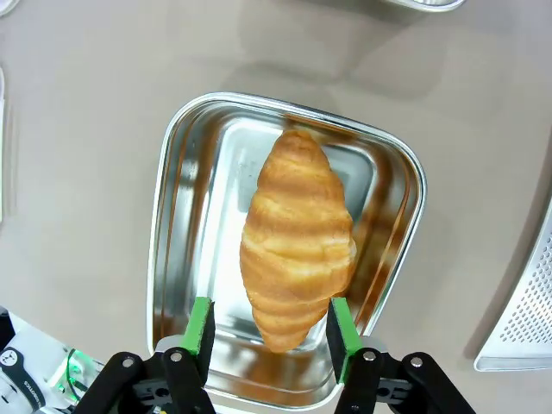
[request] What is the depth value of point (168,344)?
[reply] 10.1cm.
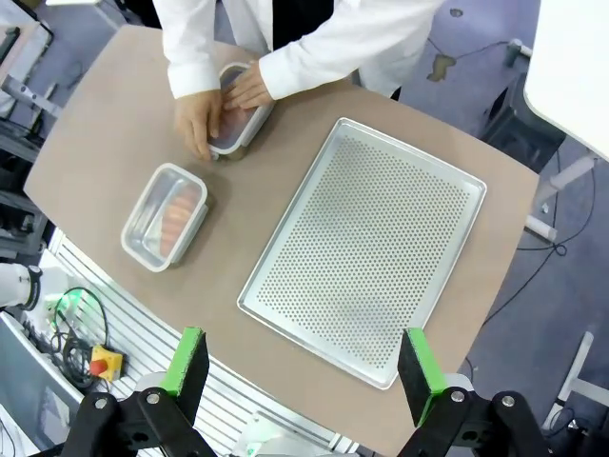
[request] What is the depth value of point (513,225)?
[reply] 55.3cm.
